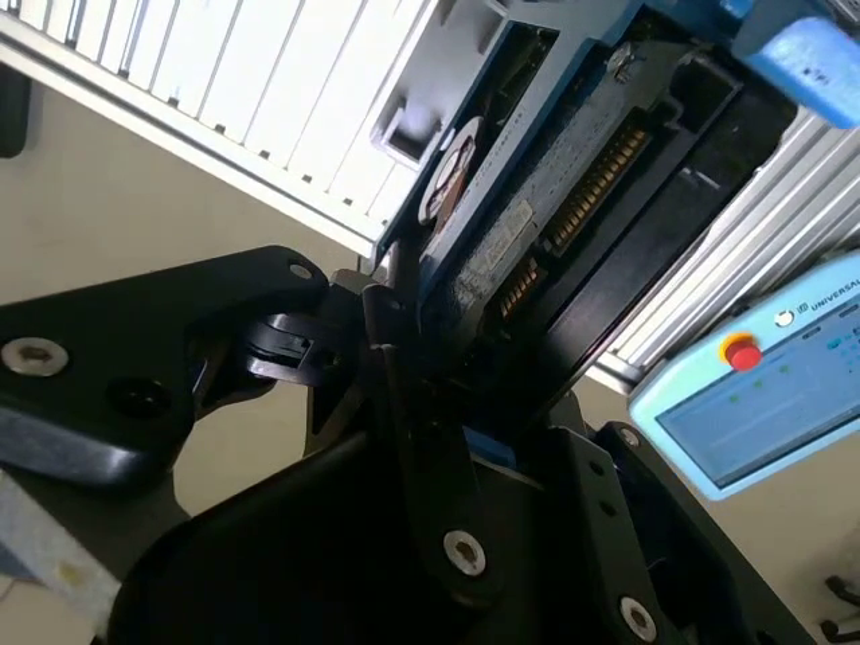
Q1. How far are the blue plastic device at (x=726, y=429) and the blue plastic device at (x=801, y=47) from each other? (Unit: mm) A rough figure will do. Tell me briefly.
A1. That's roughly 592 millimetres.

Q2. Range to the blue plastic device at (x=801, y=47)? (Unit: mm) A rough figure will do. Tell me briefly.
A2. It's about 72 millimetres away.

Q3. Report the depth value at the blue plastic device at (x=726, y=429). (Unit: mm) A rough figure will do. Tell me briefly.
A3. It's 573 millimetres away.

